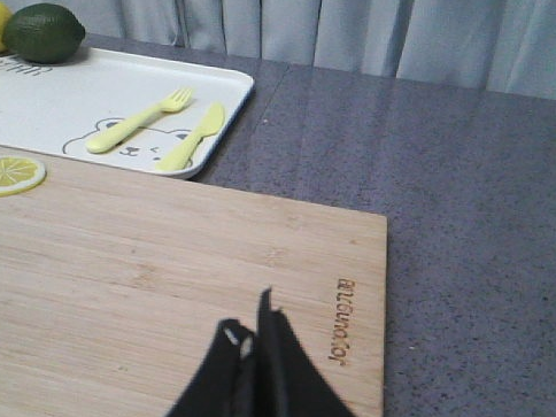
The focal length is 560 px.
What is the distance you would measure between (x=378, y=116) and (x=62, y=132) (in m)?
0.331

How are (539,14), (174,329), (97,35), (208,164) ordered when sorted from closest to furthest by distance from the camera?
1. (174,329)
2. (208,164)
3. (539,14)
4. (97,35)

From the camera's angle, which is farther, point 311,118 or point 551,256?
point 311,118

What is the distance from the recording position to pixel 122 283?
0.326 meters

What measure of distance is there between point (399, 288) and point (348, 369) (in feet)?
0.328

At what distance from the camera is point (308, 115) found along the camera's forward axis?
24.06 inches

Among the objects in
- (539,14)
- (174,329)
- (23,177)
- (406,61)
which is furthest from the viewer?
(406,61)

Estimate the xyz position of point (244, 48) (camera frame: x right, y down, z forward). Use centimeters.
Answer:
(-4.6, -21.5, 76.1)

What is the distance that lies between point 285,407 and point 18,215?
0.340m

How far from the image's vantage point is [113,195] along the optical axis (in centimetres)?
40.2

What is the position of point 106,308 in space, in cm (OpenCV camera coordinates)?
(-9.5, 5.5, 30.8)

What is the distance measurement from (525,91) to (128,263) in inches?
22.96

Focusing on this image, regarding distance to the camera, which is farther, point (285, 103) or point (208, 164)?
point (285, 103)

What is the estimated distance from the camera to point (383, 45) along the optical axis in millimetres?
731

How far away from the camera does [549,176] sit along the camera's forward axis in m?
0.544

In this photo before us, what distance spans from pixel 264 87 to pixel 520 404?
460 mm

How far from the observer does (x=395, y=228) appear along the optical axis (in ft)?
1.439

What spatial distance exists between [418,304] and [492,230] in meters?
0.123

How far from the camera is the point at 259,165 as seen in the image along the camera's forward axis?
49.9 centimetres

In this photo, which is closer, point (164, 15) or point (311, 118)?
point (311, 118)

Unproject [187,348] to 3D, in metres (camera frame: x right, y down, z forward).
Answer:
(-0.046, 0.072, 0.290)

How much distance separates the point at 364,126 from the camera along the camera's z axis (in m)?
0.600

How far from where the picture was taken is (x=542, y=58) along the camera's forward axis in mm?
704
